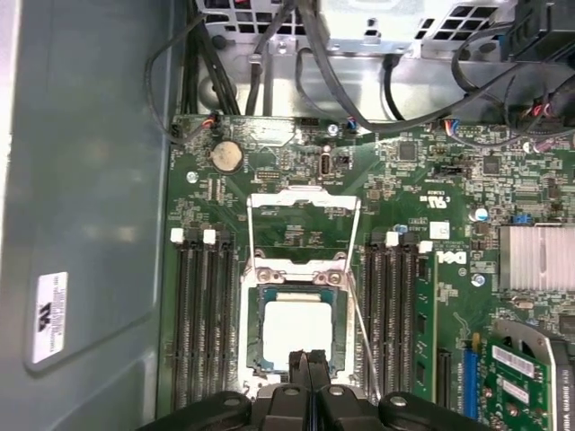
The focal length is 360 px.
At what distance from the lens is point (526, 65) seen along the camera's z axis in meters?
0.226

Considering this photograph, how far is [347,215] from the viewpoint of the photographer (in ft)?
0.787

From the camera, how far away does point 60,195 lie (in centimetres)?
13.2

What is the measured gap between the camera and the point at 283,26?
0.246 m

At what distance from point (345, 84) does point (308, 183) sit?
0.083m

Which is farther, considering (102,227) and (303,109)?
(303,109)

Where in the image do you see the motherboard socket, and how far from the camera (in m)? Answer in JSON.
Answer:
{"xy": [252, 310], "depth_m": 0.235}

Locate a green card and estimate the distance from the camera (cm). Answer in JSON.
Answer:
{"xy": [526, 376], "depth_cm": 18.0}

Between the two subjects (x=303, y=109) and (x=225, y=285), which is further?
(x=303, y=109)

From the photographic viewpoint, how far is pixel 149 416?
230mm

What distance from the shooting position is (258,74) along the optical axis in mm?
261

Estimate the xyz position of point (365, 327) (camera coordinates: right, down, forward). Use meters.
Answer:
(0.052, 0.071, 0.234)

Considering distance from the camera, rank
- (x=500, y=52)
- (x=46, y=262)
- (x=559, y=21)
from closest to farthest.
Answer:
(x=46, y=262) < (x=559, y=21) < (x=500, y=52)

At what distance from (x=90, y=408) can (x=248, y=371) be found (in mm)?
99

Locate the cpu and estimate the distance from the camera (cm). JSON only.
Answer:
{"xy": [291, 330], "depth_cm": 22.7}

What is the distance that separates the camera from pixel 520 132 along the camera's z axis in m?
0.233

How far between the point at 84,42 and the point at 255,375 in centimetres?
20.4

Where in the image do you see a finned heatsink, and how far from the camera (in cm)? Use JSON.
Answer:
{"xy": [535, 255], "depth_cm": 22.8}

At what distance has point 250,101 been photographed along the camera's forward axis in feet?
0.850

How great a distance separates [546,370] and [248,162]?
20.0 centimetres

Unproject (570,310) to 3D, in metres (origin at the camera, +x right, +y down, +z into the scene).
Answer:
(0.191, 0.061, 0.236)
